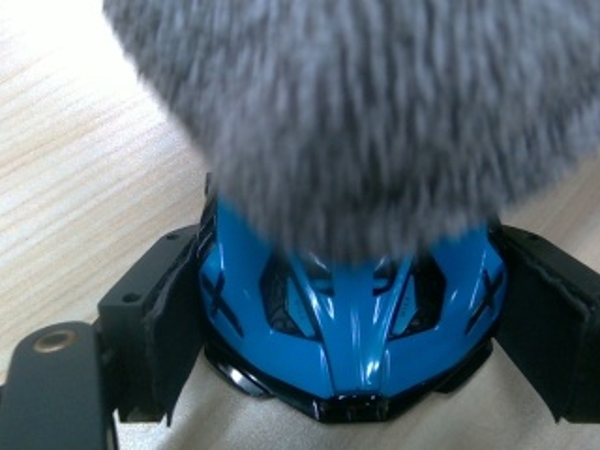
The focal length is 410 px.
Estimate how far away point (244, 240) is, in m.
0.078
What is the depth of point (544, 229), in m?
0.117
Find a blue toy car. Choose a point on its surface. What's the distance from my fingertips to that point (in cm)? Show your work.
Where the fingertips would meet: at (340, 252), depth ~ 11.4 cm
Blue toy car: at (340, 338), depth ~ 7.3 cm
Ahead = object depth - fingertip depth = 7.3 - 11.4 = -4.1 cm
Right of the fingertips ~ -0.3 cm
Down from the fingertips ~ 1.3 cm
Distance = sqrt(ahead**2 + right**2 + down**2) = sqrt((-4.1)**2 + (-0.3)**2 + 1.3**2) = 4.3 cm
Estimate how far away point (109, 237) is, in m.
0.115
